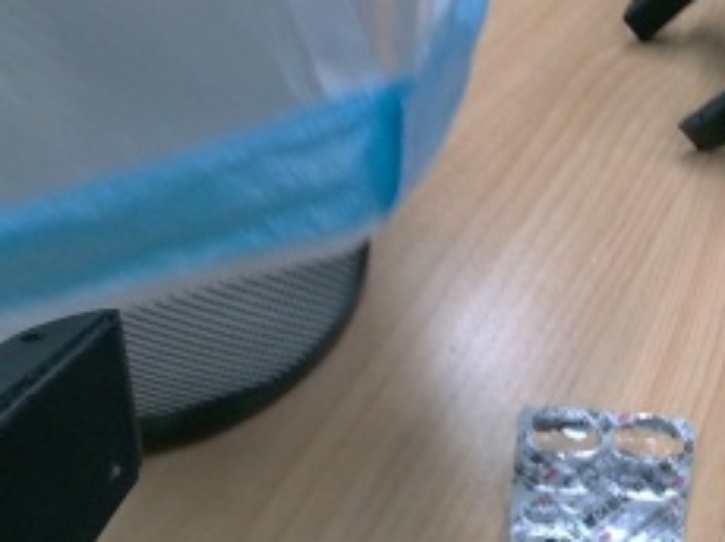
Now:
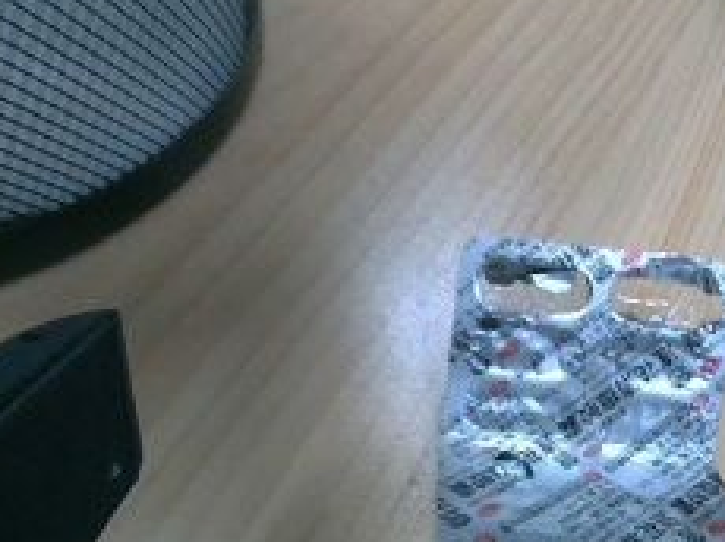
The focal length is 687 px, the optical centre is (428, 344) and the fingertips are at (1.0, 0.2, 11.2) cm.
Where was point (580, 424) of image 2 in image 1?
[596, 520]
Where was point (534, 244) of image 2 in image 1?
[563, 410]
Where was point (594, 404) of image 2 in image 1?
[604, 507]
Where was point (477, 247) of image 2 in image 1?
[528, 413]
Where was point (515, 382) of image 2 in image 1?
[554, 494]
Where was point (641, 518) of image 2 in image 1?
out of view
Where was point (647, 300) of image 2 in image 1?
[636, 442]
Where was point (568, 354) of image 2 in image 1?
[587, 476]
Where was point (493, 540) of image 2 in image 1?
out of view
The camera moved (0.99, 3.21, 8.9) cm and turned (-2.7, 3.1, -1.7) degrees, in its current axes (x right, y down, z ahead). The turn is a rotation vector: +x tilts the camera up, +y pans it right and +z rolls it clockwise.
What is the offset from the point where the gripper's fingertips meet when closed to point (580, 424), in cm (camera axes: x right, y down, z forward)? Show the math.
In image 1: (596, 520)
Lens distortion: small
Without the rotation = (596, 520) rotated by (2.7, -3.1, 1.7) degrees = (551, 488)
Disparity in y = 488 - 424 = 64 px
Pixels from centre = 488 - 344 = 144 px
Depth = (focal length · move down - pixels from centre · move ahead) / disparity = (687 · 3.21 - 144 · 8.9) / 64 = (2205.27 - 1281.6) / 64 = 923.67 / 64 = 14.4 cm
Right of the camera = (x - centre x) · depth / focal length = (580 - 428) · 14.4 / 687 = 3.2 cm
Down from the camera = (y - centre y) · depth / focal length = (424 - 344) · 14.4 / 687 = 1.7 cm
From the fingertips = (right, down, depth) - fingertips = (3.2, 1.7, 14.4) - (1.0, 0.2, 11.2) = (2.2, 1.5, 3.2) cm
Is that point where the fingertips would close? no
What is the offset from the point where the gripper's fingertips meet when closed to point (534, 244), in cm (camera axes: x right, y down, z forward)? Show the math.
In image 1: (563, 410)
Lens distortion: small
Without the rotation = (563, 410) rotated by (2.7, -3.1, 1.7) degrees = (523, 380)
Disparity in y = 380 - 244 = 136 px
Pixels from centre = 380 - 344 = 36 px
Depth = (focal length · move down - pixels from centre · move ahead) / disparity = (687 · 3.21 - 36 · 8.9) / 136 = (2205.27 - 320.4) / 136 = 1884.87 / 136 = 13.9 cm
Right of the camera = (x - centre x) · depth / focal length = (534 - 428) · 13.9 / 687 = 2.1 cm
Down from the camera = (y - centre y) · depth / focal length = (244 - 344) · 13.9 / 687 = -2.0 cm
From the fingertips = (right, down, depth) - fingertips = (2.1, -2.0, 13.9) - (1.0, 0.2, 11.2) = (1.1, -2.2, 2.7) cm
Is that point where the fingertips would close? no
